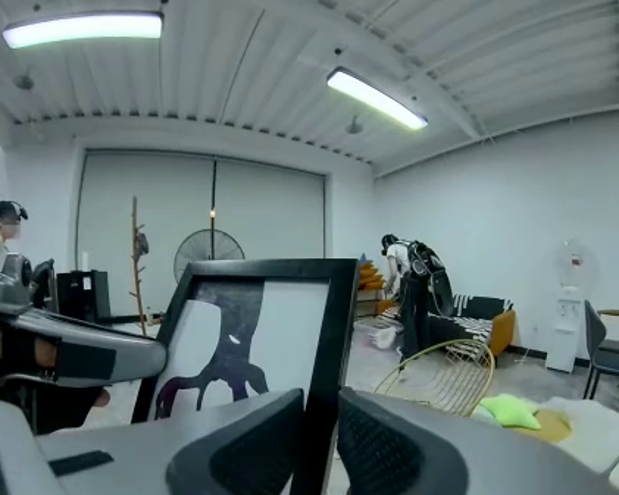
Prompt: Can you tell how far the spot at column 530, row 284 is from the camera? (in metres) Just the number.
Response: 1.73

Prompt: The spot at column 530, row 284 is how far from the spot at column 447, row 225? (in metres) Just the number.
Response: 1.25

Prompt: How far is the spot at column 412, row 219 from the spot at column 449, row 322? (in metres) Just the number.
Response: 1.65

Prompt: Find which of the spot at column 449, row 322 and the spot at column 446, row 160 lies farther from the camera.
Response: spot at column 446, row 160

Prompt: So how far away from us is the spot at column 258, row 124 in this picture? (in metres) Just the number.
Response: 2.63

